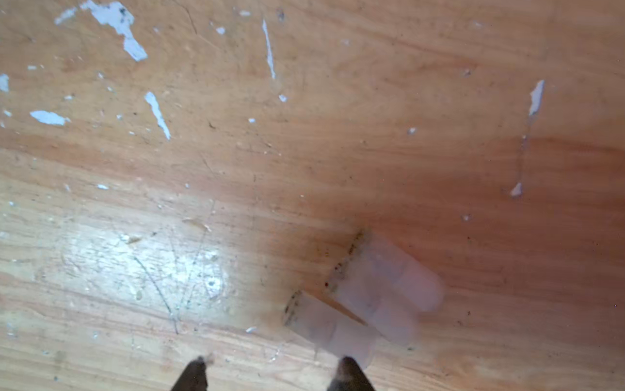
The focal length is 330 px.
Prompt: For this image, determine the depth of the spot at <515, 273>. Reply in plain English.
Response: The distance between the camera and the spot at <515, 273> comes out to 6 inches.

Prompt: What's the straight distance from the spot at <416, 359> over to the spot at <309, 49>? Reply in plain English.
Response: Measured point to point, the spot at <416, 359> and the spot at <309, 49> are 5 inches apart.

Prompt: Guess how far the spot at <416, 359> is from the lens. Reply in plain English.
Response: The range from the camera to the spot at <416, 359> is 6 inches.

Prompt: Checking: how far is the spot at <227, 261> from my camera right now? Reply in plain English.
Response: The camera sees the spot at <227, 261> at a depth of 5 inches.

